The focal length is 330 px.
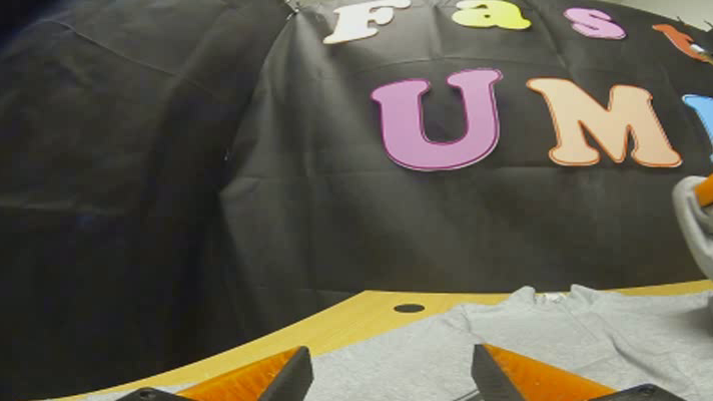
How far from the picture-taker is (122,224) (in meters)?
0.48

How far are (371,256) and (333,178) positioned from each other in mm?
212

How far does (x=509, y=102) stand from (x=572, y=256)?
39.5cm

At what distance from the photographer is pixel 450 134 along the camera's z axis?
2.142ft

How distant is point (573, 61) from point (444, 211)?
0.54 metres

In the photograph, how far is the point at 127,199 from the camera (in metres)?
0.49

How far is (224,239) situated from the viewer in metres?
0.73

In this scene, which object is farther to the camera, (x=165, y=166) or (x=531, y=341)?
(x=165, y=166)

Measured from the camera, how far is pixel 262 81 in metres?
0.80

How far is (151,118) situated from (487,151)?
2.238 ft

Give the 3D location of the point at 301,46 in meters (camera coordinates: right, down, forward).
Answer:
(-0.163, -0.486, 0.790)

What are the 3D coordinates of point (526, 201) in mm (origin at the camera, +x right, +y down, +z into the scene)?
(338, -5, 578)

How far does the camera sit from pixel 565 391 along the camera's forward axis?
0.07 m

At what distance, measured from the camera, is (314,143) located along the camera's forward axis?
2.438ft

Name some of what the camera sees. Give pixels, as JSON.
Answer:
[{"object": "grey long-sleeved garment", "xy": [577, 345]}, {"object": "wooden table", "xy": [357, 320]}]

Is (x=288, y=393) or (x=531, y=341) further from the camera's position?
(x=531, y=341)

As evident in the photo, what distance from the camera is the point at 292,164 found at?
0.75m

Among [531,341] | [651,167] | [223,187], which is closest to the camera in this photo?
[531,341]
